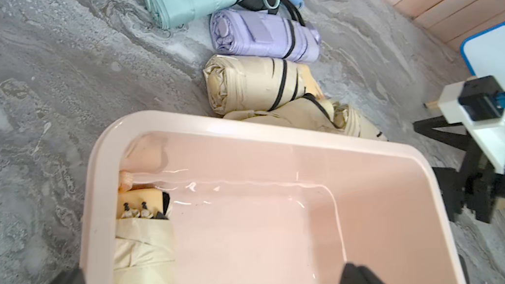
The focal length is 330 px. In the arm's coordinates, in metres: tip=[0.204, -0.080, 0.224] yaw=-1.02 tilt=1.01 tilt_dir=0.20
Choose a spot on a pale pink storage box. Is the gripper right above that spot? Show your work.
Pale pink storage box: pixel (291, 202)
Where the gripper would land: (88, 270)
Gap right in the picture ≈ 0.211 m
Gap up in the picture ≈ 0.062 m
Picture right, in the arm's axes = (cos(yaw), sin(yaw)) = (cos(-1.02), sin(-1.02)) = (0.523, -0.852)
Picture up, in the arm's axes = (-sin(yaw), cos(yaw)) = (0.852, 0.523)
Move = gap right · picture right + gap up · picture up = 0.211 · (0.523, -0.852) + 0.062 · (0.852, 0.523) = (0.163, -0.147) m
New position = tip + move = (0.204, -0.080) + (0.163, -0.147) = (0.367, -0.227) m
Length of the move = √(0.163² + (-0.147)²) = 0.219 m
Lined up (within 0.02 m)? 0.219 ≥ 0.02, so no
